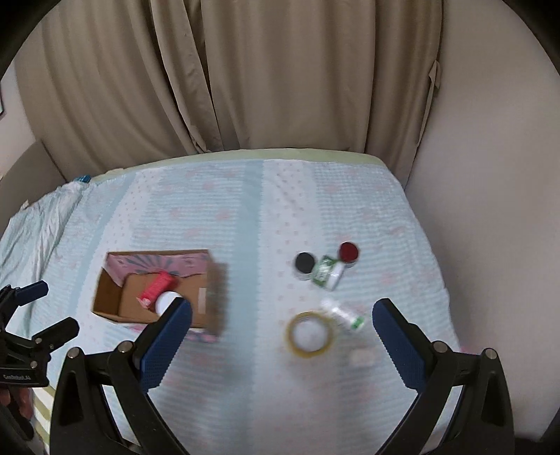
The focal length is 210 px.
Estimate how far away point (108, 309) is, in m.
0.38
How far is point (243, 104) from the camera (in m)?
0.71
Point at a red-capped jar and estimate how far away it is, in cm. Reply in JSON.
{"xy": [348, 253], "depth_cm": 47.1}
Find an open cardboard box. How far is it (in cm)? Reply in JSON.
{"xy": [108, 297], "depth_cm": 38.8}
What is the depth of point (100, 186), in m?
0.73
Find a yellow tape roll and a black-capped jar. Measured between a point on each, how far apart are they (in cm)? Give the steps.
Yellow tape roll: pixel (309, 332), depth ~ 40.1 cm
Black-capped jar: pixel (303, 264), depth ~ 45.6 cm
Difference in the image plane ~ 13.5 cm
Depth difference = 45.6 - 40.1 = 5.5 cm
Distance = sqrt(difference in the image plane**2 + depth difference**2) = sqrt(13.5**2 + 5.5**2) = 14.6 cm
